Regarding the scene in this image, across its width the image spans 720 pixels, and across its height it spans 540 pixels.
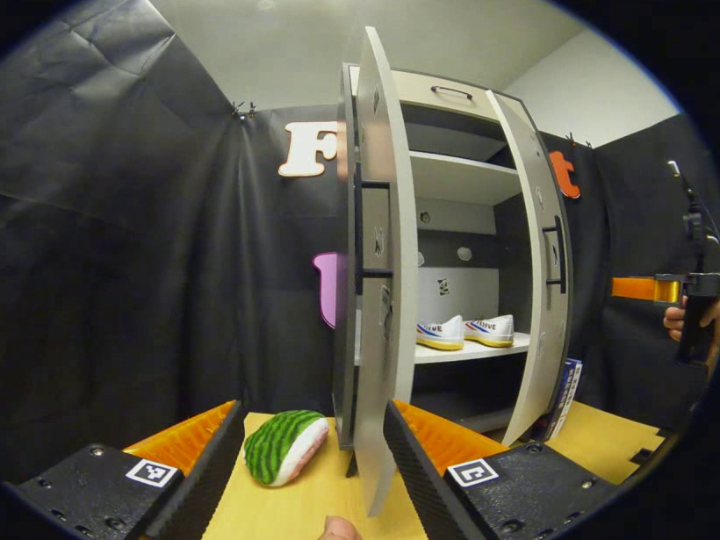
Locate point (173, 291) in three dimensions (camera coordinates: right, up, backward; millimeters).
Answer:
(-454, -56, -576)

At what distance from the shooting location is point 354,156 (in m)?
0.44

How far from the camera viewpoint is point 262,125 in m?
0.98

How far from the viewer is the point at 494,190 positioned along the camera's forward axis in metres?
0.71

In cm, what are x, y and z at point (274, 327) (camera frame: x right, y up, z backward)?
(-28.7, -22.0, -89.9)

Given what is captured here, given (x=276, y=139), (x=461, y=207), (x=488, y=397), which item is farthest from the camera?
(x=276, y=139)

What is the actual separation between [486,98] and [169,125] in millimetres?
852

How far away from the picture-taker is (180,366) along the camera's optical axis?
22.54 inches

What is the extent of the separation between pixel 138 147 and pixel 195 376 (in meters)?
0.69

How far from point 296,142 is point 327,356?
923 mm

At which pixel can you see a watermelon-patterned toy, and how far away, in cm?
[283,445], 41.6 cm

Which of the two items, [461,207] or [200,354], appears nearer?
[200,354]

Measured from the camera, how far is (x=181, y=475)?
5.3 centimetres

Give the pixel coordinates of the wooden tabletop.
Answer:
(279, 522)

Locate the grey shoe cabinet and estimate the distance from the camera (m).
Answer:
(447, 100), 0.558 m

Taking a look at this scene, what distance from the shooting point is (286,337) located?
90.3 centimetres

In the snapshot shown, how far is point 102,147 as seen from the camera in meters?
0.30

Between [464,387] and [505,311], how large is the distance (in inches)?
11.11

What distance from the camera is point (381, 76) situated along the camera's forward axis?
250mm
